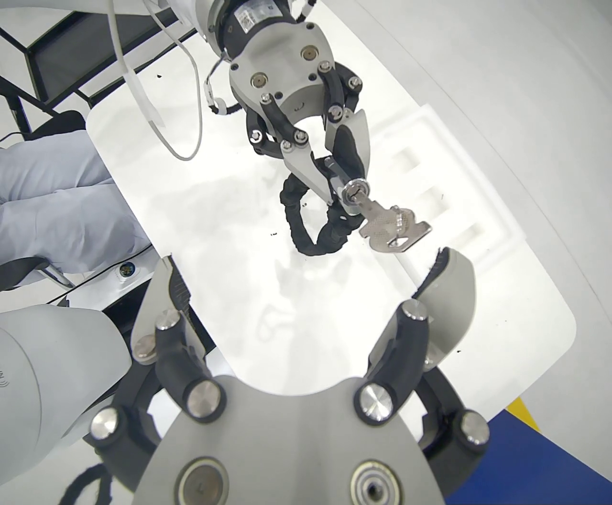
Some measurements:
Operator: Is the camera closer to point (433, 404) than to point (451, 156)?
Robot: yes
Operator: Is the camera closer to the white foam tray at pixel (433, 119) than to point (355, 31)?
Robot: yes
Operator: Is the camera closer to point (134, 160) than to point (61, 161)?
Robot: yes
